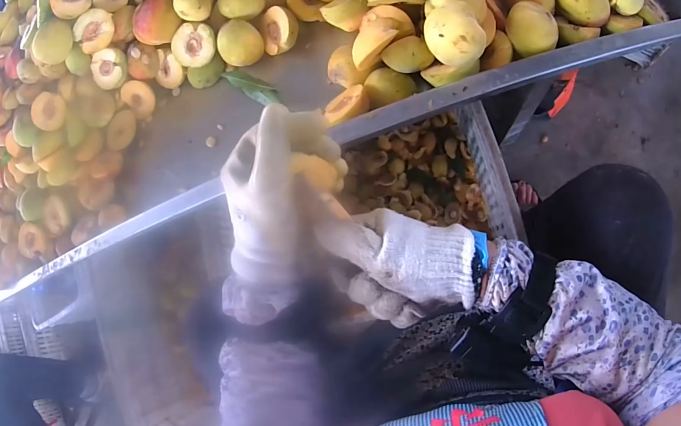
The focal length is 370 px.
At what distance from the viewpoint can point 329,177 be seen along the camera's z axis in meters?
0.29

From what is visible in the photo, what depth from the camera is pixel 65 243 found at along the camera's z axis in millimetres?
453

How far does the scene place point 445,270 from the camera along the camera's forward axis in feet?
0.80

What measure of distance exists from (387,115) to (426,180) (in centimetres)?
33.2

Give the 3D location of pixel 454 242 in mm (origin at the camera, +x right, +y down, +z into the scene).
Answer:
(81, 21, 250)

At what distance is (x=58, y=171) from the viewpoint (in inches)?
16.45

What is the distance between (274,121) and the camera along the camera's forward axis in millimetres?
248

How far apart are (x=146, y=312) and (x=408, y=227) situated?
635 millimetres

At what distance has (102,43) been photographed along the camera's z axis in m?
0.36

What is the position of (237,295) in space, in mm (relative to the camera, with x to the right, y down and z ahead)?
(-82, 66, 280)

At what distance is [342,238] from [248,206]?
7.1 cm

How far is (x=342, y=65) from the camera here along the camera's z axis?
0.36 metres

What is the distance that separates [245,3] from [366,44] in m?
0.16

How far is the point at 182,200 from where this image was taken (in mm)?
378

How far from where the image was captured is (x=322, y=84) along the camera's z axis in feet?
1.36

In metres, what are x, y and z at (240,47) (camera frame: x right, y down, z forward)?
(-0.114, -0.190, 0.379)
